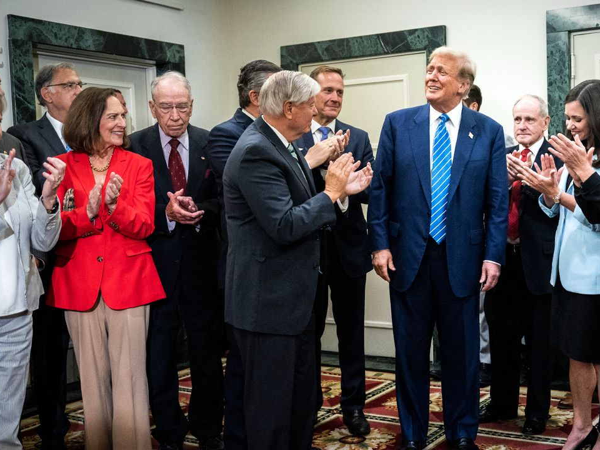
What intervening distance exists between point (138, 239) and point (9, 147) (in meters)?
0.74

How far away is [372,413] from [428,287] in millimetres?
1039

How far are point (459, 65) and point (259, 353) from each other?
60.6 inches

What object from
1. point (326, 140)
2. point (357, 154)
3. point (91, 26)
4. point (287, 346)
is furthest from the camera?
point (91, 26)

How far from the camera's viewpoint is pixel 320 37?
17.7 ft

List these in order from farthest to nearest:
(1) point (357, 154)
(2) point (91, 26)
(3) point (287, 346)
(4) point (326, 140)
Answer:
(2) point (91, 26), (1) point (357, 154), (4) point (326, 140), (3) point (287, 346)

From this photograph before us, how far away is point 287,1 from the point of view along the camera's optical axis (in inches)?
217

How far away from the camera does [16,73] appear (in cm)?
427

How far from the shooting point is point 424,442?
3.32 metres

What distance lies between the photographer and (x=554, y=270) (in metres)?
3.21

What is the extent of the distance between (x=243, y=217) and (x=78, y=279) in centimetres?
84

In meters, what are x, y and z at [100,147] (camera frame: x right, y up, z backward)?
(-0.82, 0.32, -3.13)

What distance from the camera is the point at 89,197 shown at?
2949 millimetres

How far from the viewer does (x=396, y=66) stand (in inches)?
202

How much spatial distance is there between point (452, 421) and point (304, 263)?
1.16 meters

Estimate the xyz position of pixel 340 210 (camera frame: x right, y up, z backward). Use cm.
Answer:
(19, 6, -348)

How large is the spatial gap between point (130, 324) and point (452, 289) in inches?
52.7

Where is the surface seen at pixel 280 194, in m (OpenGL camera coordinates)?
(-0.06, 0.10, -2.53)

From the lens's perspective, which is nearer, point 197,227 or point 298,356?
point 298,356

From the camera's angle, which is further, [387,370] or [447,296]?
[387,370]

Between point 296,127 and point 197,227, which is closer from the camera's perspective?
point 296,127

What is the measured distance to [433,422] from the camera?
3.79 metres

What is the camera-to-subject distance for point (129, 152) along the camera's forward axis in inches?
128
